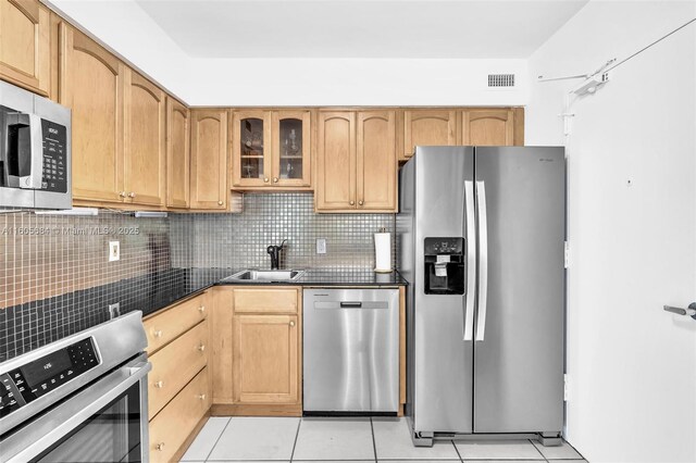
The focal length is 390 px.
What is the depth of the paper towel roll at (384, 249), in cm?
312.7
